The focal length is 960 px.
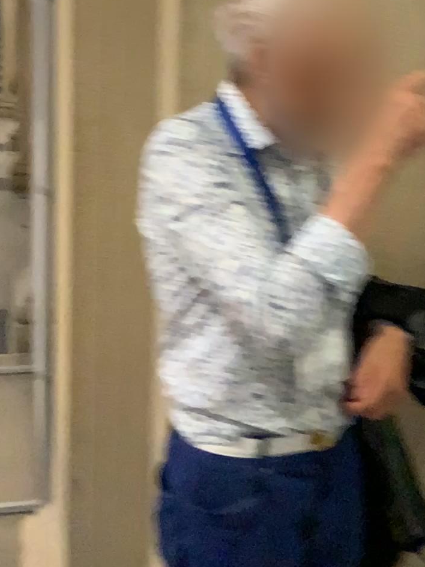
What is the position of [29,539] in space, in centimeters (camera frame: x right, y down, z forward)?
(-47, 65, 257)

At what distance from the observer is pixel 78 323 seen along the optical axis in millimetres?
2066

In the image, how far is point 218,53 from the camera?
1693 mm

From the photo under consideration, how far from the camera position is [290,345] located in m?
1.33

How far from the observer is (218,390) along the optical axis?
54.3 inches

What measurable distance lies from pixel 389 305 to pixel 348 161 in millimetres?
438

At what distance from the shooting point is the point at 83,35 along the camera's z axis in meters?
1.90

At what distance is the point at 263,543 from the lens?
1445mm

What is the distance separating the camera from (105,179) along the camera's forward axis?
1939 mm

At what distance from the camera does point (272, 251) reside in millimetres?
1341

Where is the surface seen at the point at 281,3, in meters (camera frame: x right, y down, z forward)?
(0.10, -0.39, 1.30)

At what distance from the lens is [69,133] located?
2.00 m

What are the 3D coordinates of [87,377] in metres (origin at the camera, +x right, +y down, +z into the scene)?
(-0.27, 0.20, 2.08)

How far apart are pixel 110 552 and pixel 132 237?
705 millimetres
